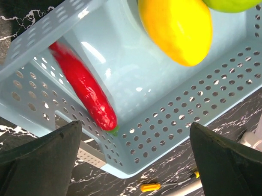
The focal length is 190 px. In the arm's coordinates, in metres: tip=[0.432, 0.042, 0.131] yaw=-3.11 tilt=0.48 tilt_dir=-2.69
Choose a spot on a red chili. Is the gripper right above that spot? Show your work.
Red chili: at (84, 85)
Going straight down, the gripper lands at: (97, 67)
Gap right in the picture ~ -0.023 m
Gap up in the picture ~ -0.003 m
Picture right, in the arm's axes = (cos(yaw), sin(yaw)) = (cos(-3.11), sin(-3.11)) = (-1.000, -0.032)
Picture up, in the arm's axes = (-sin(yaw), cos(yaw)) = (0.032, -1.000)
Move = gap right * picture right + gap up * picture up = -0.023 * (-1.000, -0.032) + (-0.003) * (0.032, -1.000) = (0.023, 0.004) m
New position = tip + move = (0.432, 0.042) + (0.023, 0.004) = (0.455, 0.046) m
Distance to move = sqrt(0.023**2 + 0.004**2) = 0.023 m
Lined up (within 0.02 m)? 0.023 >= 0.02, so no
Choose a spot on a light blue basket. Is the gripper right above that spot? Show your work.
Light blue basket: at (199, 85)
Going straight down, the gripper lands at: (97, 67)
Gap right in the picture ~ 0.149 m
Gap up in the picture ~ -0.053 m
Picture right, in the arm's axes = (cos(yaw), sin(yaw)) = (cos(-3.11), sin(-3.11)) = (-1.000, -0.032)
Picture up, in the arm's axes = (-sin(yaw), cos(yaw)) = (0.032, -1.000)
Move = gap right * picture right + gap up * picture up = 0.149 * (-1.000, -0.032) + (-0.053) * (0.032, -1.000) = (-0.151, 0.048) m
New position = tip + move = (0.432, 0.042) + (-0.151, 0.048) = (0.281, 0.090) m
Distance to move = sqrt((-0.151)**2 + 0.048**2) = 0.158 m
Lined up (within 0.02 m)? 0.158 >= 0.02, so no
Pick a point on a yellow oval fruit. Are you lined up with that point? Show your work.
Yellow oval fruit: at (175, 27)
Going straight down, the gripper lands at: (97, 67)
Gap right in the picture ~ 0.074 m
Gap up in the picture ~ 0.051 m
Picture right, in the arm's axes = (cos(yaw), sin(yaw)) = (cos(-3.11), sin(-3.11)) = (-1.000, -0.032)
Picture up, in the arm's axes = (-sin(yaw), cos(yaw)) = (0.032, -1.000)
Move = gap right * picture right + gap up * picture up = 0.074 * (-1.000, -0.032) + 0.051 * (0.032, -1.000) = (-0.072, -0.053) m
New position = tip + move = (0.432, 0.042) + (-0.072, -0.053) = (0.360, -0.011) m
Distance to move = sqrt((-0.072)**2 + (-0.053)**2) = 0.089 m
Lined up (within 0.02 m)? 0.089 >= 0.02, so no
